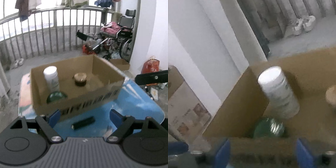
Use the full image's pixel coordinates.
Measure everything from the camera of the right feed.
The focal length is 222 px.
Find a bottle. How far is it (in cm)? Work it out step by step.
Location: (279, 92)
Edge pixels: (267, 69), (291, 118)
Span in the image = √((291 - 267)² + (118 - 69)²) = 55 px
True span ≈ 12.4 cm
Distance = focal length · true span / span in the image = 222 · 12.4 / 55 = 50.1 cm
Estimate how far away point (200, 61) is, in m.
1.354
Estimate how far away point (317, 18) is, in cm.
230.1
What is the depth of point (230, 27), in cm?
131.9
